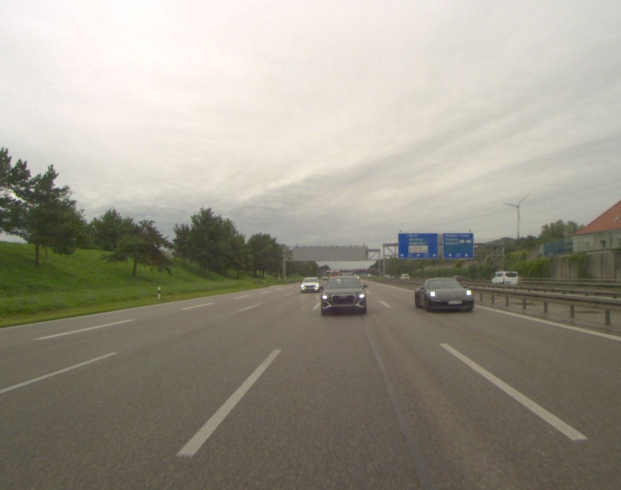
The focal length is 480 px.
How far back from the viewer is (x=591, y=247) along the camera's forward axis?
60.6m

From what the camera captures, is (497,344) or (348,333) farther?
(348,333)

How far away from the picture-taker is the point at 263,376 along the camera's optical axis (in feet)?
26.2

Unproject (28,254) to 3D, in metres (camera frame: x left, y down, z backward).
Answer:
(27.06, 1.15, -48.21)

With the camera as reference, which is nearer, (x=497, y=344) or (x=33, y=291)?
(x=497, y=344)

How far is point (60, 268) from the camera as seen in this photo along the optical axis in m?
48.2

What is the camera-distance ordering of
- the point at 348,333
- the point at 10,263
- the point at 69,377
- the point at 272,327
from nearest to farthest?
the point at 69,377 < the point at 348,333 < the point at 272,327 < the point at 10,263

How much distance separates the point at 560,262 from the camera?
6156 centimetres

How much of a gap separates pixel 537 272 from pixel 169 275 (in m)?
55.2

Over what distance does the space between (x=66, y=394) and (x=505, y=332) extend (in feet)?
32.3

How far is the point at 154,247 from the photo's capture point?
61343mm

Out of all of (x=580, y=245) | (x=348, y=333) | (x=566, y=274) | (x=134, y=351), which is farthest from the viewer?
(x=580, y=245)

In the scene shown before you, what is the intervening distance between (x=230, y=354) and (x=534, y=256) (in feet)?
245

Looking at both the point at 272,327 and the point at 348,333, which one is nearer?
the point at 348,333

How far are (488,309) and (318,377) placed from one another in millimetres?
12963

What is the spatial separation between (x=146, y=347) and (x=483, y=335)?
8.47 metres

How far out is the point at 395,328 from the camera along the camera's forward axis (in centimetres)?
1382

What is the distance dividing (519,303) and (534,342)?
1162 centimetres

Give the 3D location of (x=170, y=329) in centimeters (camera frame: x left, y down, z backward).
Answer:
(449, 282, -1576)

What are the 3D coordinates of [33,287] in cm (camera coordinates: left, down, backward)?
(1939, 319, -3508)

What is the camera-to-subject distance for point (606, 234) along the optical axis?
189 feet

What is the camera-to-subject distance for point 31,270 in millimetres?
42353

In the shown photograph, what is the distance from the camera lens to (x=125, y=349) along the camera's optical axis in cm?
1176
